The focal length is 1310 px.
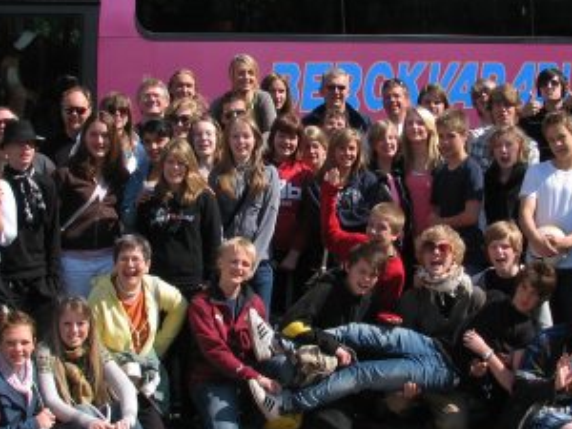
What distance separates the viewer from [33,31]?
9.67 m

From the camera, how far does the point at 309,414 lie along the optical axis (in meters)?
6.98

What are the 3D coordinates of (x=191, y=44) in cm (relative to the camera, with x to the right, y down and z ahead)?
(-72, -130, 999)

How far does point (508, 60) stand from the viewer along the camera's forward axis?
450 inches

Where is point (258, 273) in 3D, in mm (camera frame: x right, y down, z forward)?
(-161, 344, 7627)

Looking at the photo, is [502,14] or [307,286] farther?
[502,14]

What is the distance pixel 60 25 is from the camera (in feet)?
31.8

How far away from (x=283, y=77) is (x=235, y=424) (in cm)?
326

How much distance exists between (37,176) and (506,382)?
9.06ft

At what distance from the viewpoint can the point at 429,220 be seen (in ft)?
26.0

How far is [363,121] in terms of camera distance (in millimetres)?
8936

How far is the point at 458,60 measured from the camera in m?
11.2

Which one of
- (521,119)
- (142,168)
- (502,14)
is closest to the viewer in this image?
(142,168)

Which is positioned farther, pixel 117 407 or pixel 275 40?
pixel 275 40

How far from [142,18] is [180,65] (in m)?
0.46

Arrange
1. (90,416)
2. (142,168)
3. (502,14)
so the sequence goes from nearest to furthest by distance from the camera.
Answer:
1. (90,416)
2. (142,168)
3. (502,14)

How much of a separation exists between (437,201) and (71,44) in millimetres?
3303

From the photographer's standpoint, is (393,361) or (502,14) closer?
(393,361)

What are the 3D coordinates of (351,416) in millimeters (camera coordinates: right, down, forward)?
(358, 1100, 7130)

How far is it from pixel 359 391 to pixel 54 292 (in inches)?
69.1

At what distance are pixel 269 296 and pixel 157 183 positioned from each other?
102 cm

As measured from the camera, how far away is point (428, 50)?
11.0m

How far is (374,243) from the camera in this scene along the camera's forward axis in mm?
7231
